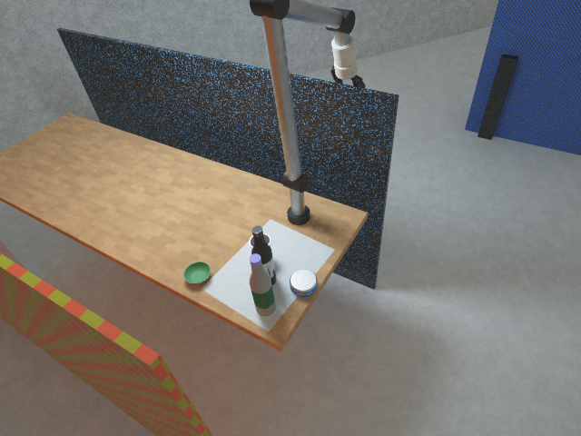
(1) Quick check: how far is pixel (72, 227) from the bottle near (264, 252)? No need to be exact. Don't use digits.
Solution: eighty-four centimetres
(2) Would you say pixel (72, 227) or the bowl near (197, 272) is farther from the camera?
Solution: pixel (72, 227)
(3) From pixel (196, 150), how far is the can near (303, 282)? No need to be exact. Don't use digits.
Solution: one hundred ten centimetres
